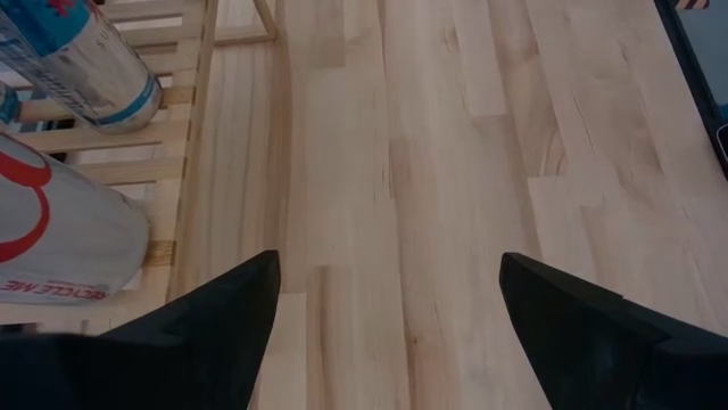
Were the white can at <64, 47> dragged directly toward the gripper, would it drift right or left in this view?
right
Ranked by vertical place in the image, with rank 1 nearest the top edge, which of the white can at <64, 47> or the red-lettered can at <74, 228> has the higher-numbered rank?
the red-lettered can
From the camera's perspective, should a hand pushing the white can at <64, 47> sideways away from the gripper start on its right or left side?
right
